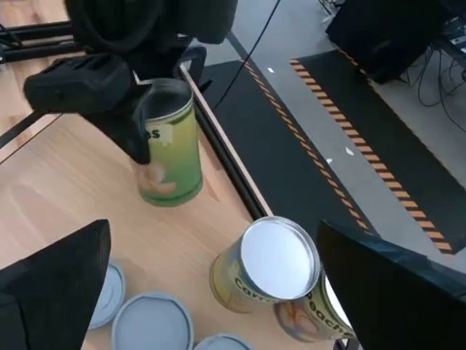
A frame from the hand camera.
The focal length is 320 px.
(1) If the hand keeps moving straight where it points, how far until the fingertips are level with the green can @ (170, 146)? Answer in a sentence.
Solution: In the pointing direction, the distance still to close between the jaws and the green can @ (170, 146) is 15.6 centimeters.
(2) From the wrist camera view, is the green can @ (170, 146) on the gripper's left side? Answer yes or no.
Solution: Yes.
